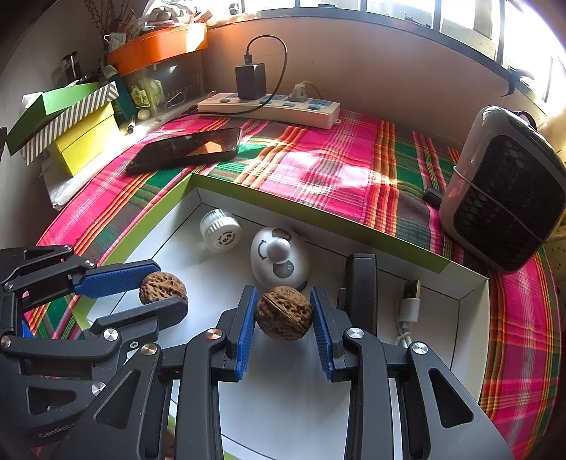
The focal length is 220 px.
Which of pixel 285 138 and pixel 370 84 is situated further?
pixel 370 84

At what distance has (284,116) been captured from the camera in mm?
297

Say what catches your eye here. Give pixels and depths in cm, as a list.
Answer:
- black adapter (361, 283): 11.1 cm
- small white-capped jar (219, 230): 13.7 cm
- white smiley-face gadget (279, 258): 12.7 cm

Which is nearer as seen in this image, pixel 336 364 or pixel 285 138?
pixel 336 364

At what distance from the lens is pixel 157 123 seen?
0.367m

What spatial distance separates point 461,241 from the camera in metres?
0.145

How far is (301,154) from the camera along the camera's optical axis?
237mm

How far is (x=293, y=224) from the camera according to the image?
0.151m

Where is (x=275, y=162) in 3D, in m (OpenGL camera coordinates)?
(-0.006, 0.080, -0.227)

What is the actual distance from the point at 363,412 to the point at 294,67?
1.695 feet

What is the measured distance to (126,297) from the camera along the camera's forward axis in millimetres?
129

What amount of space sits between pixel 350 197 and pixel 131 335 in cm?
19.4

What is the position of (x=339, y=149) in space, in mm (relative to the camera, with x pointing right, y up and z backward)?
(72, 108, -247)

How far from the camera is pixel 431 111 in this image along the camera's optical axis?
11.25 inches

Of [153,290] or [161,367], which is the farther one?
[153,290]

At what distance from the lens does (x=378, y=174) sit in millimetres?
218

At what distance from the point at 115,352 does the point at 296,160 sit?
22.9cm

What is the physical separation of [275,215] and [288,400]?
120mm
